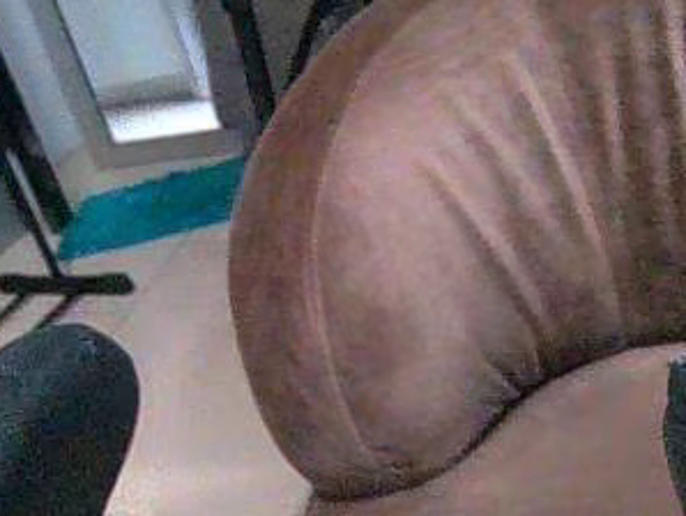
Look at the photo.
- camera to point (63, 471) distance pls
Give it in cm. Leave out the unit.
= 7.9
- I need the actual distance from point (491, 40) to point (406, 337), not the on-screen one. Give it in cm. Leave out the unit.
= 25.1
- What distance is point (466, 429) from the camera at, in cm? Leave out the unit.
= 74.5
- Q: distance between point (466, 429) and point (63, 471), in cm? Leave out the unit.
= 68.8
